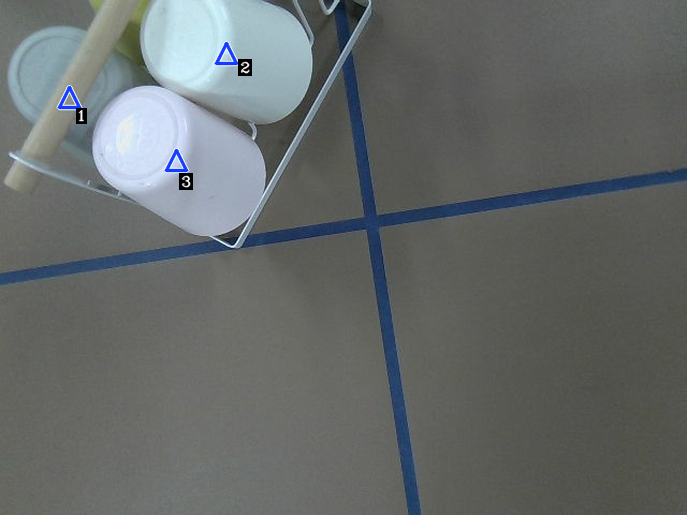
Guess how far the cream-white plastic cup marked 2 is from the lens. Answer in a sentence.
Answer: The cream-white plastic cup marked 2 has a depth from the camera of 256 millimetres.
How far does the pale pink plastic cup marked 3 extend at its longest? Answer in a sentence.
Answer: The longest side of the pale pink plastic cup marked 3 is approximately 100 millimetres.
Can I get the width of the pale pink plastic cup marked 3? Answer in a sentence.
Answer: Edge to edge, the pale pink plastic cup marked 3 spans 62 millimetres.
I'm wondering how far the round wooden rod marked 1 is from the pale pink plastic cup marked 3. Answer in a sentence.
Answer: The Euclidean distance from the pale pink plastic cup marked 3 to the round wooden rod marked 1 measures 63 millimetres.
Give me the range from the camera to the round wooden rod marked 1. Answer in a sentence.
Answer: Along the camera's viewing axis, the round wooden rod marked 1 is 250 millimetres out.
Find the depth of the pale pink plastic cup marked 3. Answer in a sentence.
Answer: The pale pink plastic cup marked 3 appears at a camera distance of 250 millimetres.
